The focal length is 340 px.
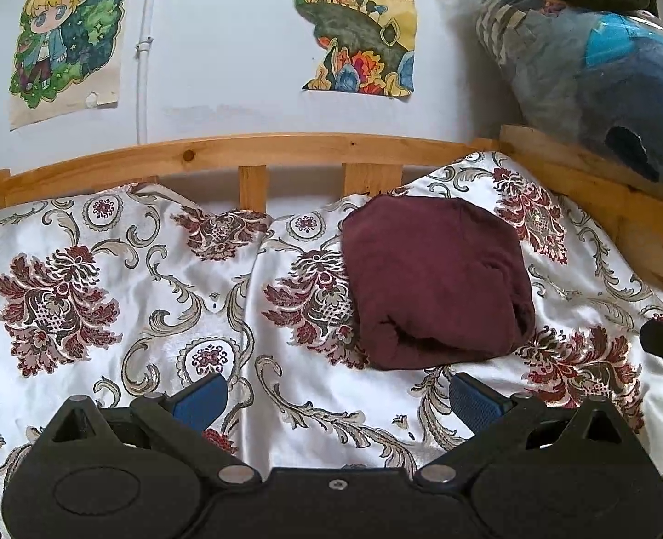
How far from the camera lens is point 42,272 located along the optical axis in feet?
0.98

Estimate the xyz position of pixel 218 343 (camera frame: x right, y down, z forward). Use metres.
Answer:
(-0.114, 0.073, 0.328)

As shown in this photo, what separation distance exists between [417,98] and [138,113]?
0.56m

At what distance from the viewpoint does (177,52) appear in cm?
48.3

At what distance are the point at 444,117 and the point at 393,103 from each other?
0.13 meters

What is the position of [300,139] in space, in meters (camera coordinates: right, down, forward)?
(-0.053, -0.223, 0.558)

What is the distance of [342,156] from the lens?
591 mm

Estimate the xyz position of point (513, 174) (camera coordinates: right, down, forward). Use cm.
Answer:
(31.5, -17.1, 52.8)

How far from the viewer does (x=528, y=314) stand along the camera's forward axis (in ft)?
1.12

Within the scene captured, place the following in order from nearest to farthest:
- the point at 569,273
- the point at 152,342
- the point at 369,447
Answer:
the point at 369,447 < the point at 152,342 < the point at 569,273

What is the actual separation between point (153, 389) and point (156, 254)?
231 millimetres

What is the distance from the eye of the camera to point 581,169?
1.646ft

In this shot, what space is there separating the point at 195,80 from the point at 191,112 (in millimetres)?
61

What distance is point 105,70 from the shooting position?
1.455ft

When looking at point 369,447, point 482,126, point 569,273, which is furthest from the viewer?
point 482,126

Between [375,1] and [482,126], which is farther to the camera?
[482,126]

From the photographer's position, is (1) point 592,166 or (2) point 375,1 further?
(2) point 375,1

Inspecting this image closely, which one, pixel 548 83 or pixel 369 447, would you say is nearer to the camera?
pixel 369 447

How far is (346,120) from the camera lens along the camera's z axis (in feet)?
2.08

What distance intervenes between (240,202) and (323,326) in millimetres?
306

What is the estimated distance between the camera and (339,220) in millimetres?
559

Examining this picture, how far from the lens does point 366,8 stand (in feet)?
1.78

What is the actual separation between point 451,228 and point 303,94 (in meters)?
0.37
